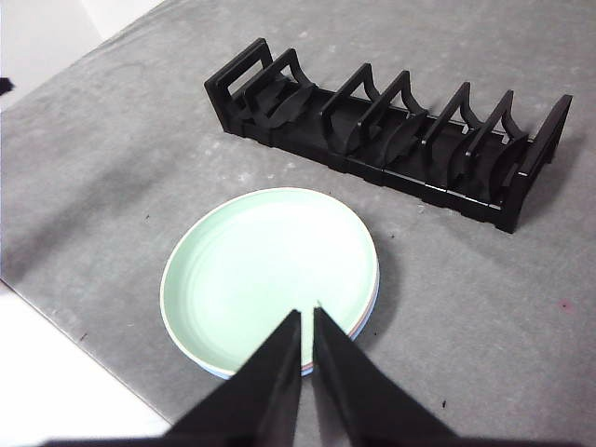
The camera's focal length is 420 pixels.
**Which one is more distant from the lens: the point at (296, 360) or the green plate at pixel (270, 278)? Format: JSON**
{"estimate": "green plate at pixel (270, 278)"}

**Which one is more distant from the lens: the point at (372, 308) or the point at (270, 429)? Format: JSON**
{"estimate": "point at (372, 308)"}

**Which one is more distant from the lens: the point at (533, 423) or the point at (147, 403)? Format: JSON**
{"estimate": "point at (147, 403)"}

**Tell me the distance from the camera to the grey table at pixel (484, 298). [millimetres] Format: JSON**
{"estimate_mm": 368}

